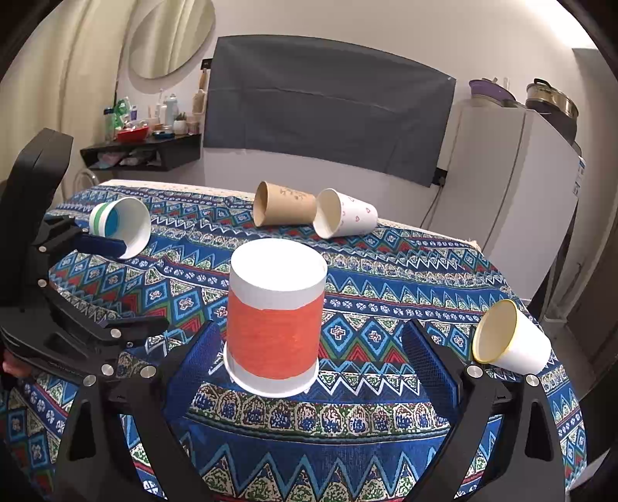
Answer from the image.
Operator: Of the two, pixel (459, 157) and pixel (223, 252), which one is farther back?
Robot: pixel (459, 157)
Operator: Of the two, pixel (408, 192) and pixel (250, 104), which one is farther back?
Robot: pixel (408, 192)
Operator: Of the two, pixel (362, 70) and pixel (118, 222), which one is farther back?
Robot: pixel (362, 70)
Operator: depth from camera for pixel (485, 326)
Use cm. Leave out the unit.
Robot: 20.9
